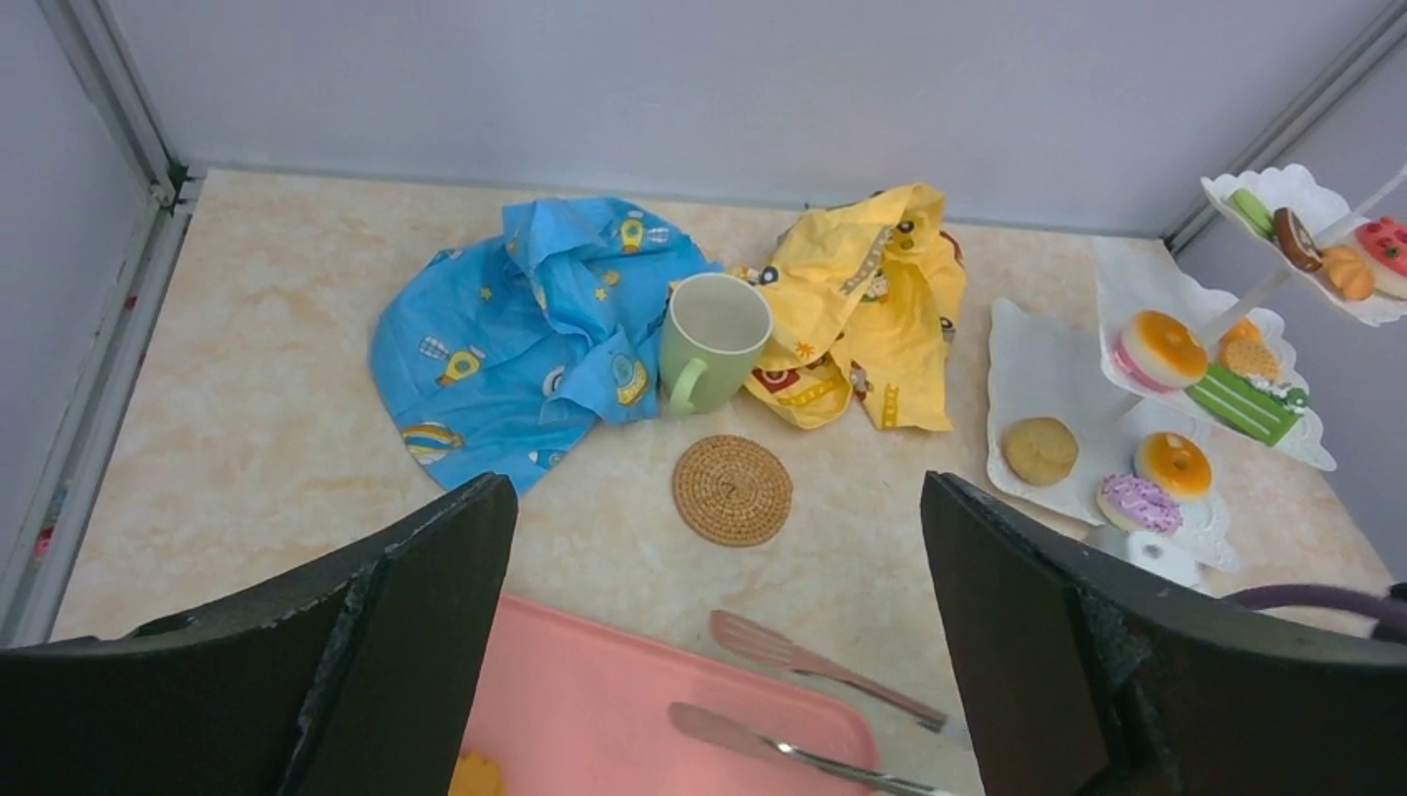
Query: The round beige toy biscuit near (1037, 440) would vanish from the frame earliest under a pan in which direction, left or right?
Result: left
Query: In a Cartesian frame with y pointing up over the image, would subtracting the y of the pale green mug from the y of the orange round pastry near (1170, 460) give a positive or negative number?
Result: negative
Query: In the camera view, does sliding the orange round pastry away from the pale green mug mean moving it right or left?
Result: right
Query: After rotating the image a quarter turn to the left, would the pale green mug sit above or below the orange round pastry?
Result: below
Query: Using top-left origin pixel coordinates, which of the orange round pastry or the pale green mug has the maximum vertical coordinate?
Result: the orange round pastry
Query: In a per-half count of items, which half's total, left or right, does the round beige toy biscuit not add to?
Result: left
